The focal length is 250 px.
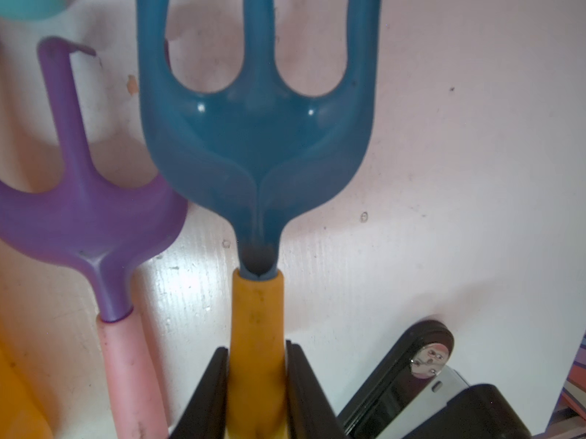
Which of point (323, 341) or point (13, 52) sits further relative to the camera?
point (323, 341)

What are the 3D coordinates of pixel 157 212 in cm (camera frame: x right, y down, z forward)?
(-5.2, -0.3, 8.8)

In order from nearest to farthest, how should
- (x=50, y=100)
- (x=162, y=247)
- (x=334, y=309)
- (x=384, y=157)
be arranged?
(x=50, y=100) < (x=162, y=247) < (x=384, y=157) < (x=334, y=309)

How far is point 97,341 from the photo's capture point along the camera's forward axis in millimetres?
117

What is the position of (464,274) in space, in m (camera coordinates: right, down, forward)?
(0.114, 0.035, 0.182)

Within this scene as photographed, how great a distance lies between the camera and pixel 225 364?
0.260ft

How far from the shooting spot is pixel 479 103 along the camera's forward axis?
0.146 meters

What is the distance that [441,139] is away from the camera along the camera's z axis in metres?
0.146

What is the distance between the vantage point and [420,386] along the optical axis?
6.95 inches

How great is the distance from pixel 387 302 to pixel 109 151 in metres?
0.174

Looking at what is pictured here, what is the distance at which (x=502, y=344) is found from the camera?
0.219 meters

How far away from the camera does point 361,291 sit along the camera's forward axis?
6.32 inches

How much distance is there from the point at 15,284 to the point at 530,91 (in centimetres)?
27.9

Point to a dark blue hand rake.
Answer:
(255, 145)

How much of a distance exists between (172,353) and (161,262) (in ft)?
0.175

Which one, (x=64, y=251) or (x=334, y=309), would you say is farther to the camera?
(x=334, y=309)

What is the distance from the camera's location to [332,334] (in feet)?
0.540

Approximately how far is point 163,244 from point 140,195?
0.069ft
